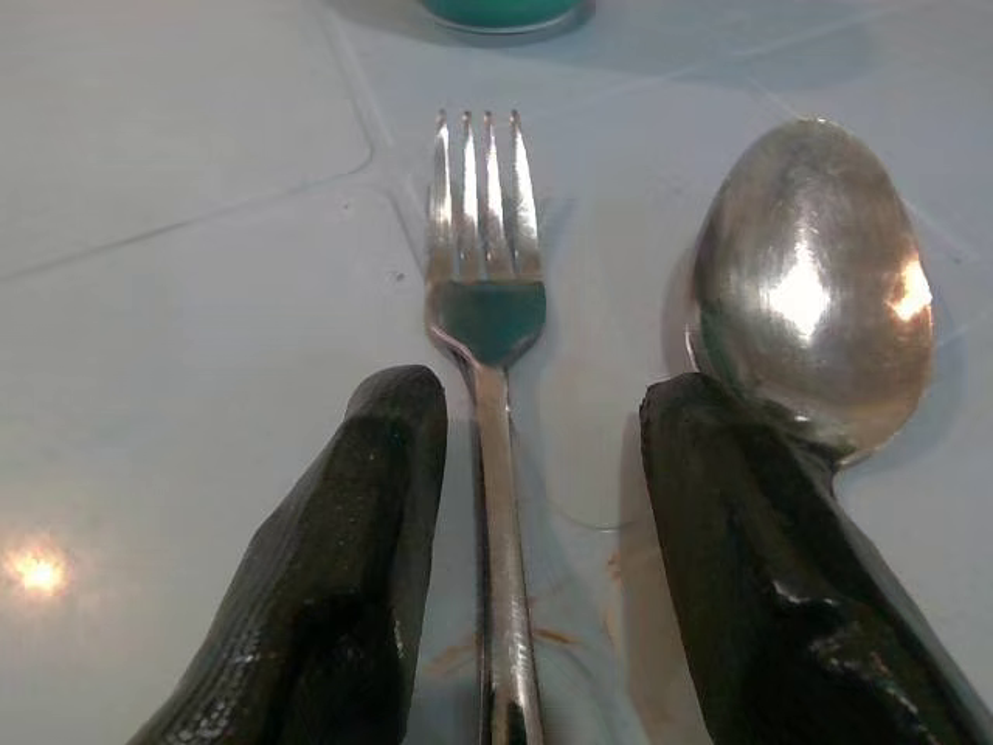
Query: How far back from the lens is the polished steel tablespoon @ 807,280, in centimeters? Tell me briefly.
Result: Depth: 10.3 centimeters.
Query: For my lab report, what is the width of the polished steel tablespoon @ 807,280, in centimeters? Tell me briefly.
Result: I'd put it at 4.5 centimeters.
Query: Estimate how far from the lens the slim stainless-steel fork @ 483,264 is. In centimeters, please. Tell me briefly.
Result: Estimated at 12.6 centimeters.
